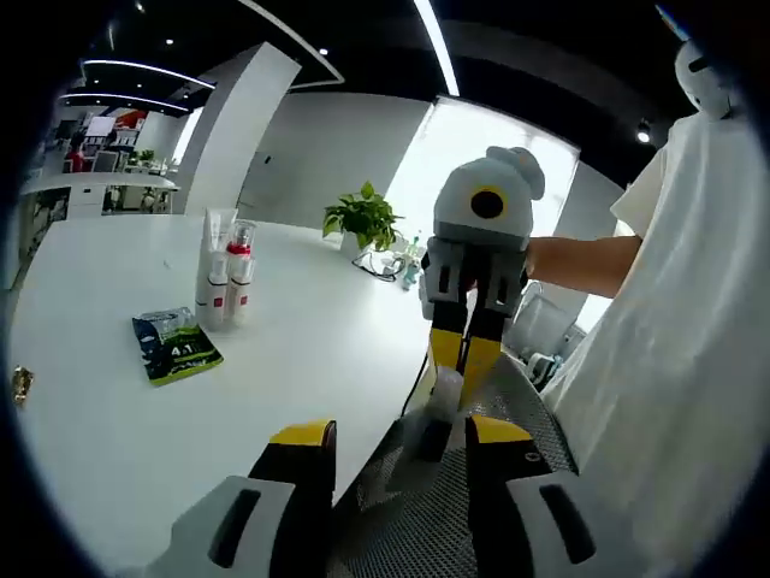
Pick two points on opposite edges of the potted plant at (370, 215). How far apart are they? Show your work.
Real size ≈ 27.9 cm
Opposite edges: (343, 239), (387, 202)
Size in the image = √((387 − 343)² + (239 − 202)²) = 57 px
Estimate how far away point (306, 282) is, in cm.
67.5
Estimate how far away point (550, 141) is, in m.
1.955
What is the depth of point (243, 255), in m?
0.336
